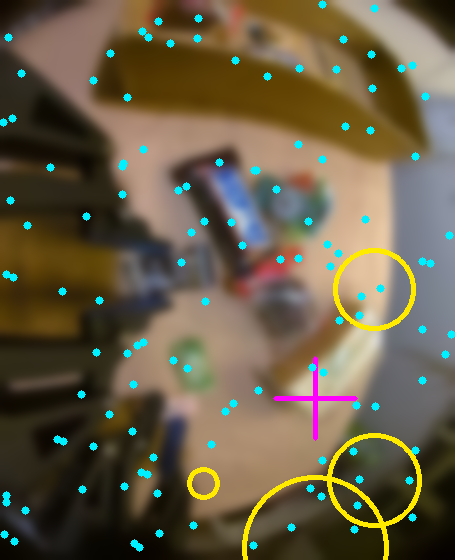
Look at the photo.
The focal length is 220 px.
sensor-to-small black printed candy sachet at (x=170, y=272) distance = 121 mm
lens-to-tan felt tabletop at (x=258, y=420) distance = 181 mm
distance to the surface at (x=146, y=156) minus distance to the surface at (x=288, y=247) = -30 mm
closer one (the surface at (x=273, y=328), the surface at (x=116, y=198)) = the surface at (x=116, y=198)
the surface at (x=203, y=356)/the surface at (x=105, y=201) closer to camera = the surface at (x=105, y=201)
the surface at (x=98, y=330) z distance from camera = 68 mm
